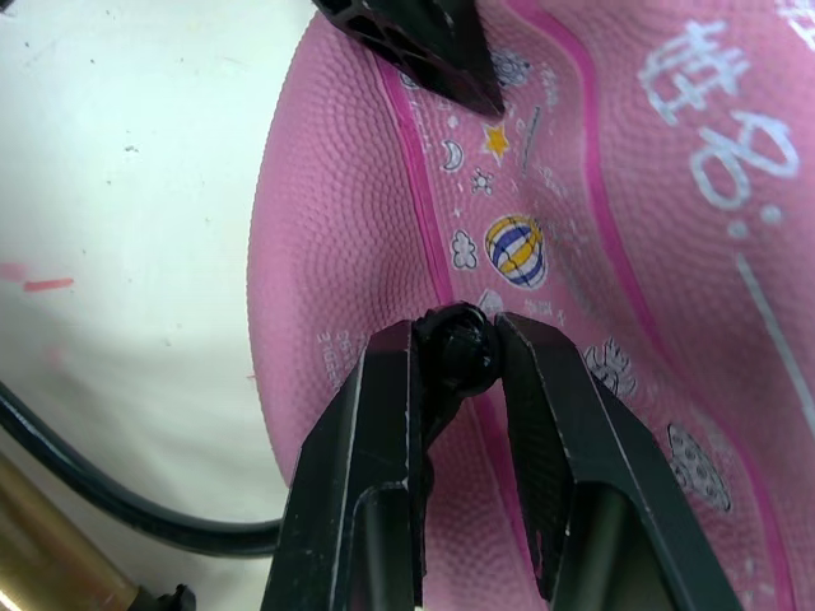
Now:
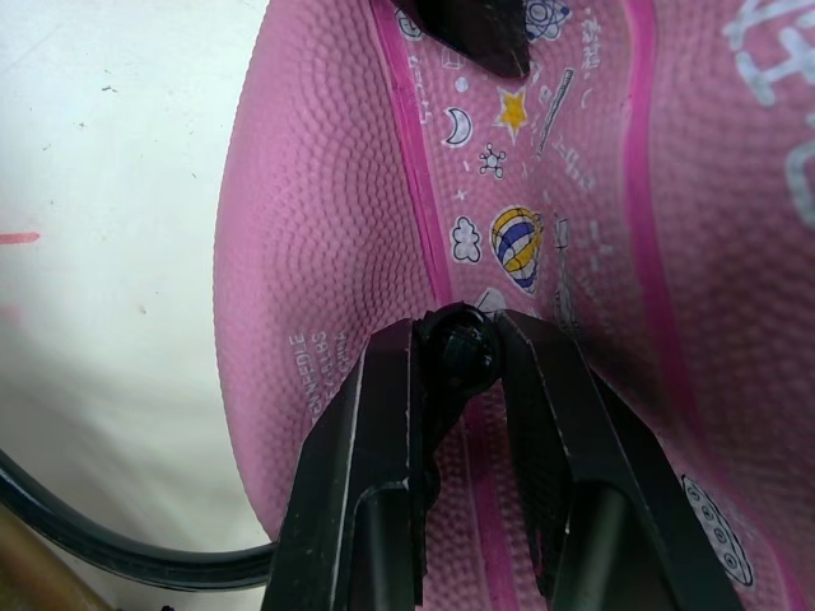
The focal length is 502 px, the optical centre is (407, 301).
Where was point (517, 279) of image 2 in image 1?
moved
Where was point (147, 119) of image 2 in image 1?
[165, 173]
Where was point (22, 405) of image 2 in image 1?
[62, 433]
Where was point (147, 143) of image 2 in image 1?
[166, 194]
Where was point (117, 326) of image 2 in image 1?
[144, 358]
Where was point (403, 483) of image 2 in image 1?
on the gripper
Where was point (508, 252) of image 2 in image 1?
moved
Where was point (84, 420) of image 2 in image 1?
[117, 445]
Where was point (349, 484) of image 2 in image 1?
on the gripper
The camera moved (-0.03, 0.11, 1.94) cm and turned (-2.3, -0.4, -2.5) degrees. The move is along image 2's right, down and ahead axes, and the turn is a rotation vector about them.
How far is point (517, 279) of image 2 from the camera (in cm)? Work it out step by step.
Same point in image 1: it moved, so can't triangulate
Depth by eye ≈ 10.5 cm
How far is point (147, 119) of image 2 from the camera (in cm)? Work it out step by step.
Same point in image 1: (165, 173)
Lens distortion: small
Corrected for the turn = (165, 173) rotated by (2.3, 0.4, 2.5) degrees = (173, 141)
Parallax in x = 173 − 147 = 26 px
Pixels from centre = 173 − 407 = -234 px
Depth = (focal length × move right − pixels from centre × move ahead) ÷ parallax = (502 × (-0.03) − (-234) × 1.94) ÷ 26 = (-15.06 − (-453.96)) ÷ 26 = 438.9 ÷ 26 = 16.9 cm
